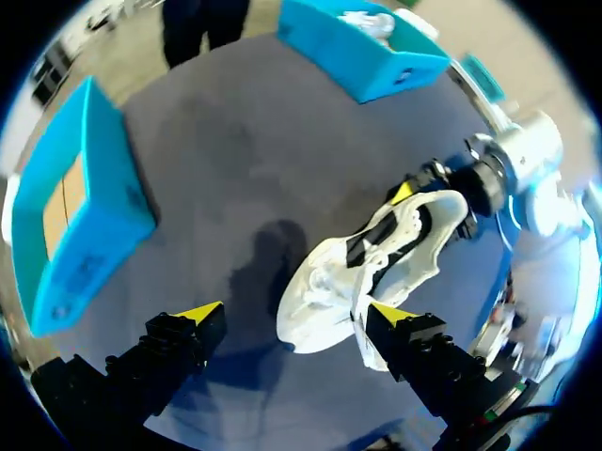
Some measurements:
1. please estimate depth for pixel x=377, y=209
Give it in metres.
0.293 m
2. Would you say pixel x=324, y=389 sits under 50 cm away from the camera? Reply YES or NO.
YES
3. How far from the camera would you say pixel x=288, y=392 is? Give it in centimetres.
23.5 cm
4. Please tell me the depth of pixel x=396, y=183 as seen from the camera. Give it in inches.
12.1 in
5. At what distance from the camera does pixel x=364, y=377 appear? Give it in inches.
10.1 in
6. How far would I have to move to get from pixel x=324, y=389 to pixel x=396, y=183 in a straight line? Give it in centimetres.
36.6 cm
